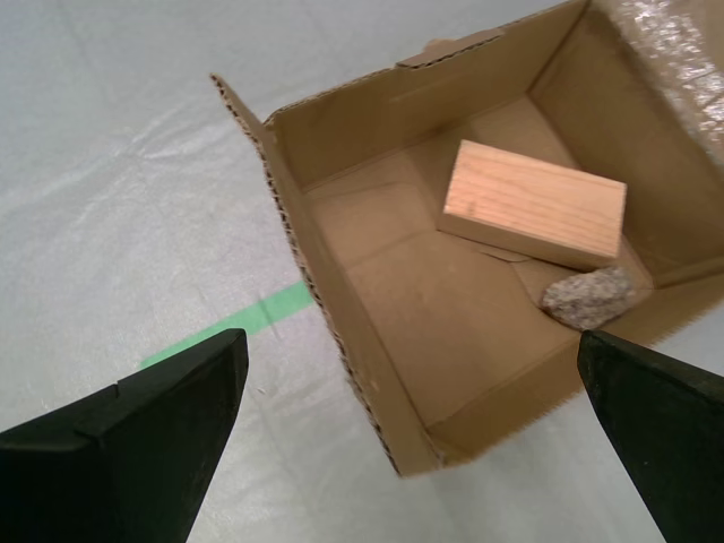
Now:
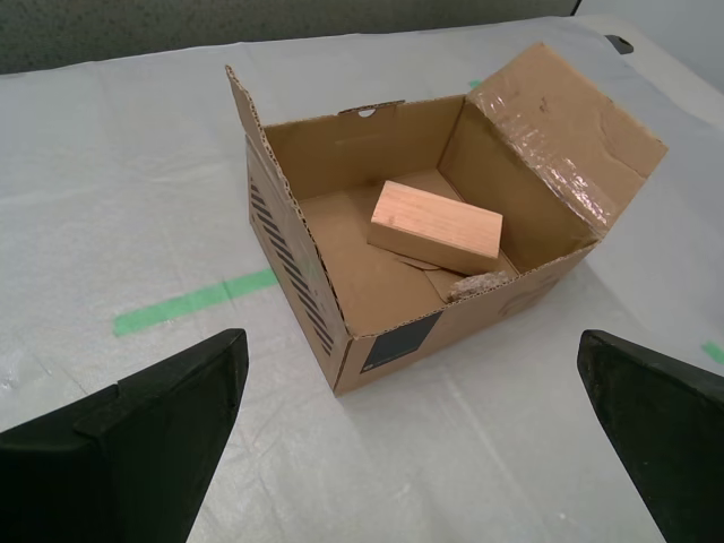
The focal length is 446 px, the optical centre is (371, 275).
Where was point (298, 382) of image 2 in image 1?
[361, 430]
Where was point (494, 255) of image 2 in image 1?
[613, 253]
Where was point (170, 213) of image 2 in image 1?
[180, 205]
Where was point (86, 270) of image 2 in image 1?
[95, 301]
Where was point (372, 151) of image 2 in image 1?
[442, 97]
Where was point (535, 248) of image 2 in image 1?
[670, 234]
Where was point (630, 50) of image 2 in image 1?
out of view
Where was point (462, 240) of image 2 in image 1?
[568, 233]
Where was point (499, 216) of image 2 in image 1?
[621, 187]
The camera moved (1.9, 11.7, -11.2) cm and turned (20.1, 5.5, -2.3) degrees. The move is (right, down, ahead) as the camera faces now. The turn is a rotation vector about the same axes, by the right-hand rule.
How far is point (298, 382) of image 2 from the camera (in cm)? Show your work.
In image 1: (361, 430)
Lens distortion: small
With the camera's turn undone = (361, 430) rotated by (-20.1, -5.5, 2.3) degrees = (299, 640)
Disparity in y = 640 − 382 = 258 px
Pixels from centre = 640 − 275 = 365 px
Depth = (focal length × move down − pixels from centre × move ahead) / disparity = (446 × 11.7 − 365 × (-11.2)) / 258 = (5218.2 − (-4088)) / 258 = 9306.2 / 258 = 36.1 cm
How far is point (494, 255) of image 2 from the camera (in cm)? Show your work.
In image 1: (613, 253)
Lens distortion: small
With the camera's turn undone = (613, 253) rotated by (-20.1, -5.5, 2.3) degrees = (567, 420)
Disparity in y = 420 − 255 = 165 px
Pixels from centre = 420 − 275 = 145 px
Depth = (focal length × move down − pixels from centre × move ahead) / disparity = (446 × 11.7 − 145 × (-11.2)) / 165 = (5218.2 − (-1624)) / 165 = 6842.2 / 165 = 41.5 cm
